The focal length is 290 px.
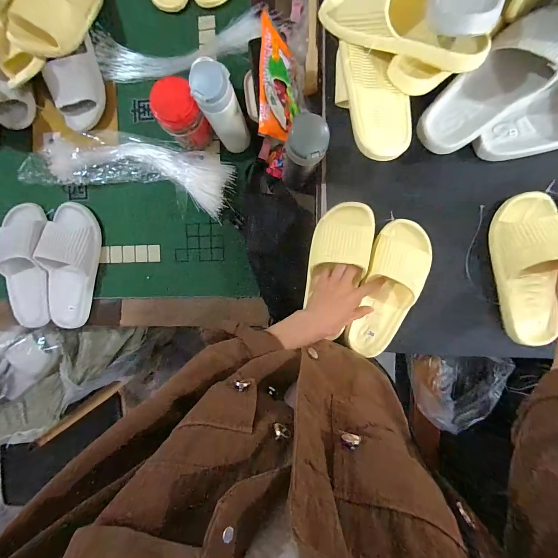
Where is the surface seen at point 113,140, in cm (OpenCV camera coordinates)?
(-40.1, -33.6, 68.4)

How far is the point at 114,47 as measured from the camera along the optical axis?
0.678m

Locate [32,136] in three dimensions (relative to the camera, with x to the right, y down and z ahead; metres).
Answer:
(-0.619, -0.357, 0.701)

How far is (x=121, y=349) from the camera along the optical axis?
1058 mm

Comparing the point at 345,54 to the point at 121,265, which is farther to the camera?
the point at 121,265

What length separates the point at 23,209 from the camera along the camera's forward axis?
2.261 feet

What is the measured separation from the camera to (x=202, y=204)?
2.160 ft

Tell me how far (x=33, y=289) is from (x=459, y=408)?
1.085m

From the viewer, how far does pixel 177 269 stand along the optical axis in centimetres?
69.4

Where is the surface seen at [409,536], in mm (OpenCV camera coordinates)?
(83, 165, 197)

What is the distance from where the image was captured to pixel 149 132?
69.9 centimetres

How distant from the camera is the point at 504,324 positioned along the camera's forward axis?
0.528 m

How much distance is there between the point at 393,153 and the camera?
44.3 centimetres

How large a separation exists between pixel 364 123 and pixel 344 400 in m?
0.396

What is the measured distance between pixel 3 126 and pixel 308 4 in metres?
0.790

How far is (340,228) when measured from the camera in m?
0.540

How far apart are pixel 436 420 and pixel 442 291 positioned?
0.965 feet

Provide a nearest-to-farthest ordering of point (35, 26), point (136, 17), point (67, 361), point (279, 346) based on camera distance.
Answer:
1. point (279, 346)
2. point (35, 26)
3. point (136, 17)
4. point (67, 361)

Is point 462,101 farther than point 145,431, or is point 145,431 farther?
point 462,101

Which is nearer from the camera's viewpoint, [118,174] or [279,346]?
[279,346]

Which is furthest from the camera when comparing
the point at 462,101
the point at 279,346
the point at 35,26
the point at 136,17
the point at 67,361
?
the point at 67,361

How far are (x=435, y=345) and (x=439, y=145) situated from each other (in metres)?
0.448

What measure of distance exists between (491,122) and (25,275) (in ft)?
3.269
